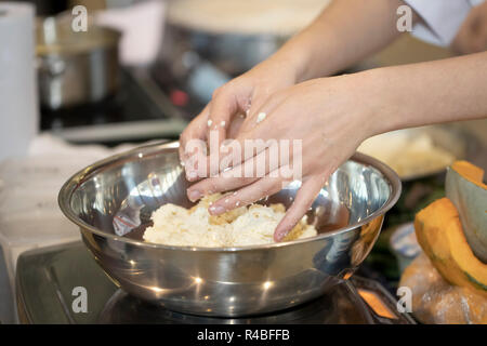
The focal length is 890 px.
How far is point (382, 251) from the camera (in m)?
1.171
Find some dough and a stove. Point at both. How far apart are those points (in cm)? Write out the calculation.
Dough: at (220, 226), depth: about 91.5 cm
Stove: at (117, 306), depth: about 90.6 cm
Difference in the image plane: about 13.2 cm
Depth difference = 91.5 - 90.6 = 0.9 cm
Distance = sqrt(difference in the image plane^2 + depth difference^2) = sqrt(13.2^2 + 0.9^2) = 13.2 cm
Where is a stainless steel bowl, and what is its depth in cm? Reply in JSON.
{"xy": [224, 266], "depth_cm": 81.0}
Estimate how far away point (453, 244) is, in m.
0.902
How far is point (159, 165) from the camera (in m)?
1.040
